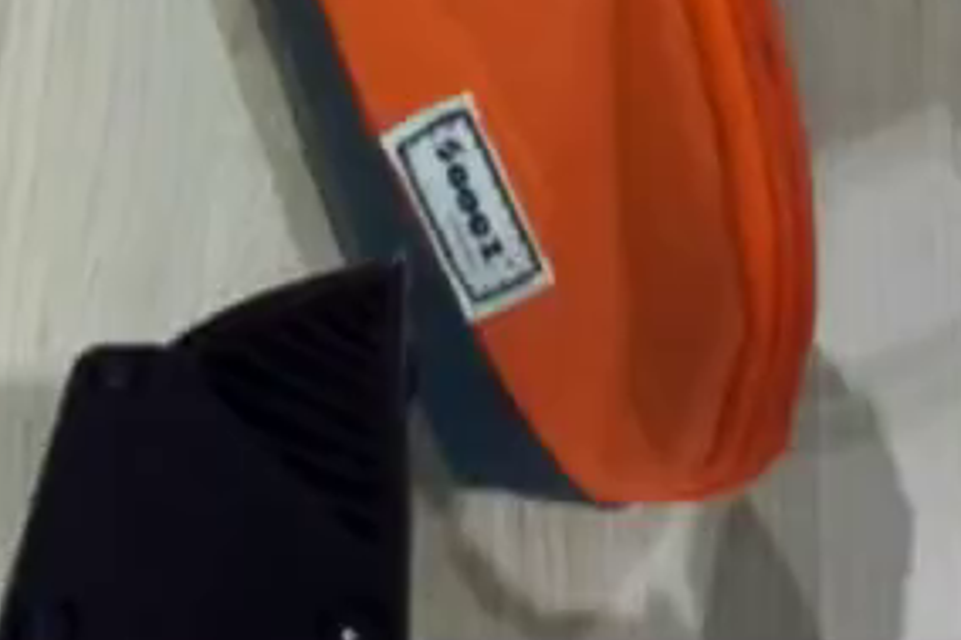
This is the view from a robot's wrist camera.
Give the true size of the small white label along its longest axis.
[A] 0.081 m
[B] 0.171 m
[C] 0.038 m
[D] 0.363 m
=> C
Estimate depth: the small white label.
[A] 0.218 m
[B] 0.346 m
[C] 0.549 m
=> A
